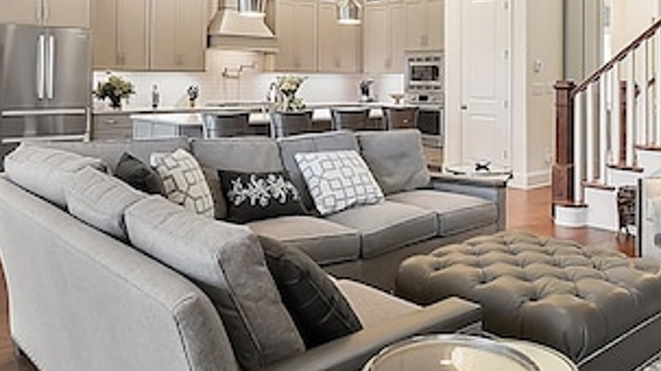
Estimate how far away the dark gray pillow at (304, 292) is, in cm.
170.2
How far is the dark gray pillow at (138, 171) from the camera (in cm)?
284.0
